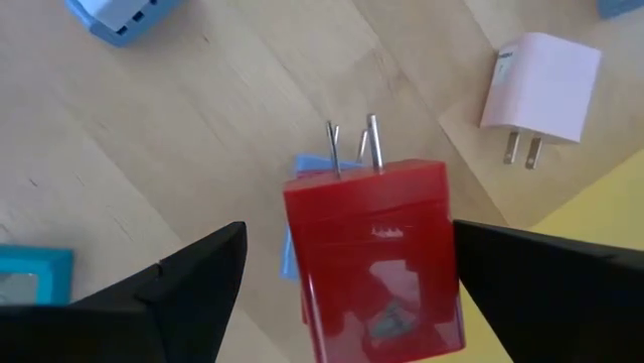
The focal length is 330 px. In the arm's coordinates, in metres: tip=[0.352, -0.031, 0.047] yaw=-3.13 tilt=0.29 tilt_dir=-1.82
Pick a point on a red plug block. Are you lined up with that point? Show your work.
Red plug block: pixel (372, 252)
Going straight down, the gripper lands at: (353, 235)
Gap right in the picture ≈ 0.002 m
Gap up in the picture ≈ 0.000 m
Picture right, in the arm's axes = (cos(yaw), sin(yaw)) = (cos(-3.13), sin(-3.13)) = (-1.000, -0.012)
Picture up, in the arm's axes = (-sin(yaw), cos(yaw)) = (0.012, -1.000)
Move = gap right × picture right + gap up × picture up = 0.002 × (-1.000, -0.012) + 0.000 × (0.012, -1.000) = (-0.002, 0.000) m
Target = tip + move = (0.352, -0.031) + (-0.002, 0.000) = (0.350, -0.031) m
Length of the move = √((-0.002)² + 0.000²) = 0.002 m
Lined up (within 0.02 m)? 0.002 < 0.02, so yes
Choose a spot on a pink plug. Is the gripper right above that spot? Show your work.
Pink plug: pixel (543, 86)
Going straight down, the gripper lands at: (353, 235)
Gap right in the picture ≈ 0.094 m
Gap up in the picture ≈ 0.058 m
Picture right, in the arm's axes = (cos(yaw), sin(yaw)) = (cos(-3.13), sin(-3.13)) = (-1.000, -0.012)
Picture up, in the arm's axes = (-sin(yaw), cos(yaw)) = (0.012, -1.000)
Move = gap right × picture right + gap up × picture up = 0.094 × (-1.000, -0.012) + 0.058 × (0.012, -1.000) = (-0.093, -0.059) m
Target = tip + move = (0.352, -0.031) + (-0.093, -0.059) = (0.259, -0.090) m
Length of the move = √((-0.093)² + (-0.059)²) = 0.110 m
Lined up (within 0.02 m)? 0.110 ≥ 0.02, so no
